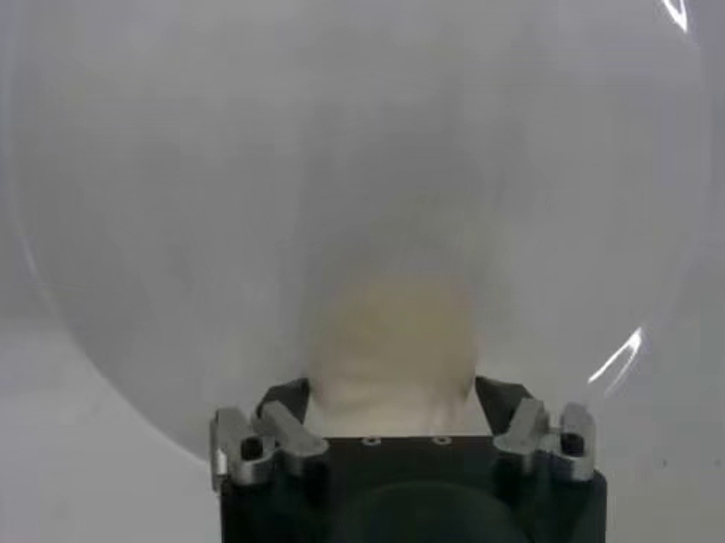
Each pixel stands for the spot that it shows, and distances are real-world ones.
The vector from the spot at 532,104 to the spot at 194,214 has a length of 16.9 centimetres.
The vector from the spot at 423,104 to the spot at 328,96 has a length of 4.5 centimetres.
The vector from the spot at 201,284 to the spot at 148,30 has a length of 10.5 centimetres.
The spot at 194,214 is at a depth of 21.4 centimetres.
